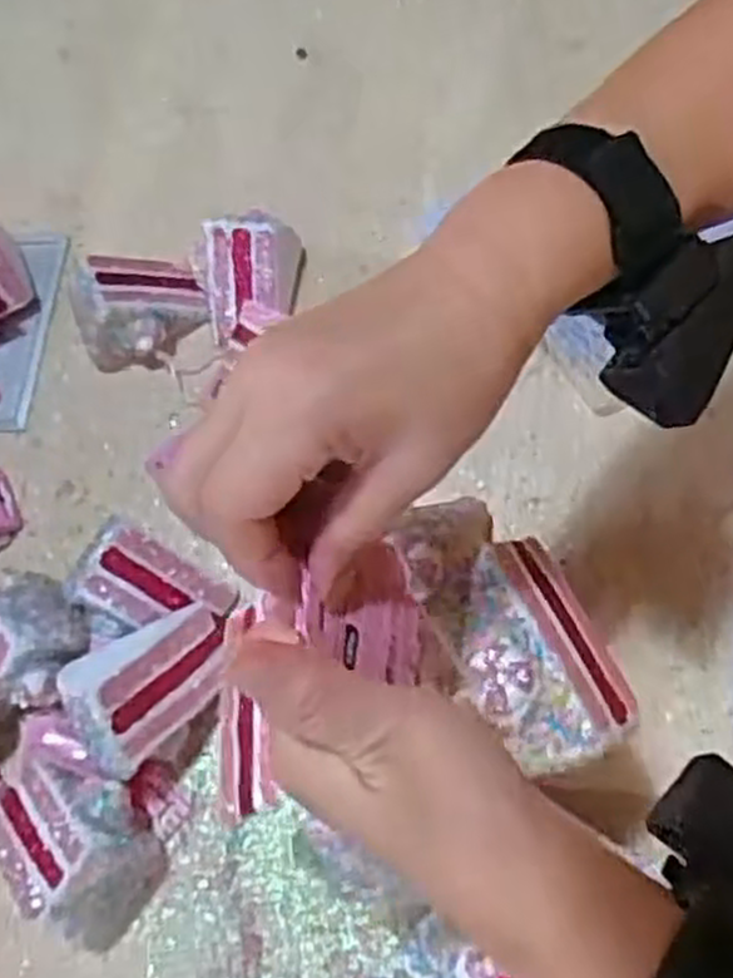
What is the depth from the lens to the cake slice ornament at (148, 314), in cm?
65.7
